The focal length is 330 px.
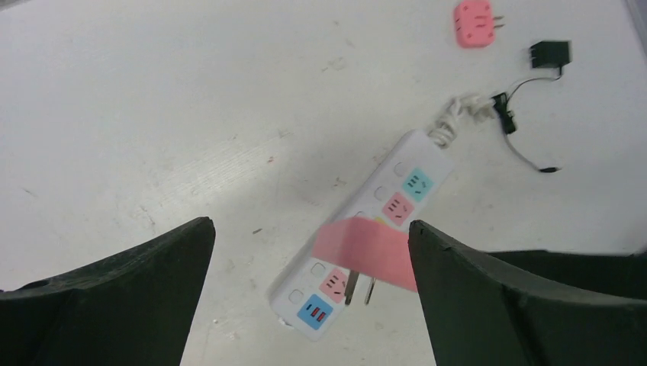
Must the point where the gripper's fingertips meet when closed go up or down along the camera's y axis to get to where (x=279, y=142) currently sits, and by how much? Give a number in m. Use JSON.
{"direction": "up", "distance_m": 0.074}

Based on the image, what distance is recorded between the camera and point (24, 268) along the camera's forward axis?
36.7 cm

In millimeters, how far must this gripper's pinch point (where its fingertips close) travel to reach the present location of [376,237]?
58

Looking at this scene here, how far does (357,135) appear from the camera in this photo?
1.481ft

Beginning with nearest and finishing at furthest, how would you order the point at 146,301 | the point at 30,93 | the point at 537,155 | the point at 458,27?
the point at 146,301, the point at 30,93, the point at 458,27, the point at 537,155

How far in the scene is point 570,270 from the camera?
0.181m

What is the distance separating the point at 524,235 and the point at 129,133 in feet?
1.890

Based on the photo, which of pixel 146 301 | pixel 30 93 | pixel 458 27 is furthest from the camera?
pixel 458 27

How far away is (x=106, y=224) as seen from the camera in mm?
385

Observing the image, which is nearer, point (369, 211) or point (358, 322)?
point (369, 211)

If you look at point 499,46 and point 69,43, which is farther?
point 499,46

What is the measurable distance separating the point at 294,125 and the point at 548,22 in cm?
44.2

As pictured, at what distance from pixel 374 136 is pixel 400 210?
0.354 feet

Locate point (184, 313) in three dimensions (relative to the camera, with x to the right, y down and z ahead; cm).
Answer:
(-5.0, 4.5, 11.8)

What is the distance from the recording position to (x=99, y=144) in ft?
1.254

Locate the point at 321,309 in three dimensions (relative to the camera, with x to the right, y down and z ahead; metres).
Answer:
(0.000, 0.152, 0.411)

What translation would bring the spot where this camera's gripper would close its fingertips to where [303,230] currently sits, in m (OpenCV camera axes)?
(-0.019, 0.040, 0.287)

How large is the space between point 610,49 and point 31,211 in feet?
2.849

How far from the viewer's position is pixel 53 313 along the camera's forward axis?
2.39 inches

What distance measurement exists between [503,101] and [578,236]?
0.262 m

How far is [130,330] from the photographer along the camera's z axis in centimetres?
8.5

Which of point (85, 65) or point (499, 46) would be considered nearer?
point (85, 65)

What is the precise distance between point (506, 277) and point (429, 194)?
1.228 feet

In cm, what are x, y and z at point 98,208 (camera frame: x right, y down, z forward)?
(-26.1, 2.5, 38.3)

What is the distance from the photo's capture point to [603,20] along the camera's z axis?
1.774 feet

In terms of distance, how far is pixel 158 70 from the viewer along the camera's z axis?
1.299 feet

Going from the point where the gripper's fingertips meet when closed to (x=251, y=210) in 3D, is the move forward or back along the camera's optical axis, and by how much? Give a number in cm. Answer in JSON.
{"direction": "forward", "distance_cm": 27.2}
